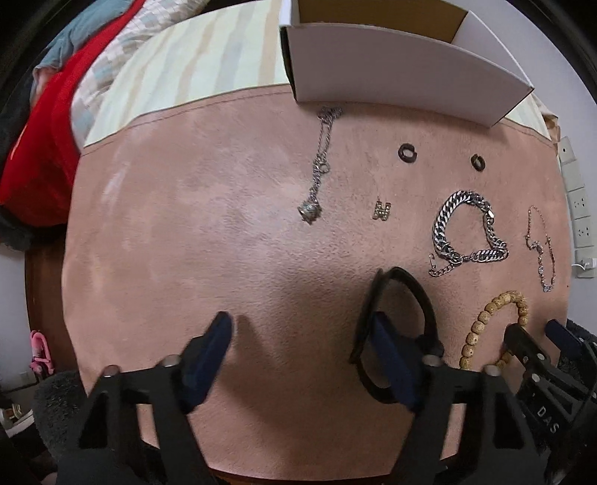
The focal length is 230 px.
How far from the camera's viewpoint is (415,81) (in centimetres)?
10.4

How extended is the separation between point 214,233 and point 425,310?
13.7 cm

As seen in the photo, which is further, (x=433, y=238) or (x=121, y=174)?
(x=121, y=174)

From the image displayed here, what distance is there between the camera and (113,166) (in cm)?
14.7

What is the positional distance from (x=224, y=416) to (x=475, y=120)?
0.303m

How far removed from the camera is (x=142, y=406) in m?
0.129

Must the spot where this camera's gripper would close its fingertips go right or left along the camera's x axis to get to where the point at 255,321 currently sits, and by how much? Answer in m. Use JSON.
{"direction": "left", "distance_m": 0.026}

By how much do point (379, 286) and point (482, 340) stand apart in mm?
96

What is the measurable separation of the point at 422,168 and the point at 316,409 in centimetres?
17.3

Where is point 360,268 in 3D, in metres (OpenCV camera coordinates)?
(0.035, 0.009, 0.128)

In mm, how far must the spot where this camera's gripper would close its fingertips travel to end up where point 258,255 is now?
41

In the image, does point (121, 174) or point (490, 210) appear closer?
point (490, 210)

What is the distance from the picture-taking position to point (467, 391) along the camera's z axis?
5.4cm

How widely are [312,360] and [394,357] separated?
0.060 m

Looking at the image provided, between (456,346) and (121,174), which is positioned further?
(121,174)

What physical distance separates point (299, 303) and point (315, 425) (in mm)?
88

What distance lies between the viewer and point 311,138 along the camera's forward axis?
0.445 ft

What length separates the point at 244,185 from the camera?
13.6 cm

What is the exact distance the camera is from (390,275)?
0.124m

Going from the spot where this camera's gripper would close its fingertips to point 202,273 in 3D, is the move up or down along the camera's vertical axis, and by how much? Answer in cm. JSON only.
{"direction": "up", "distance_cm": 2.2}

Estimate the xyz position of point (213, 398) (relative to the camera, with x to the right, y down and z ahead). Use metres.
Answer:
(-0.060, 0.100, 0.127)

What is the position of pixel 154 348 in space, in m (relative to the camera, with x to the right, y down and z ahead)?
(-0.107, 0.070, 0.133)

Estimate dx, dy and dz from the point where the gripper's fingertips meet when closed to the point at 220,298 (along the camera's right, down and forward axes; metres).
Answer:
(-0.048, -0.007, 0.002)

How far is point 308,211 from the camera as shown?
0.126 m

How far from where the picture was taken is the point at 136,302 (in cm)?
13.6
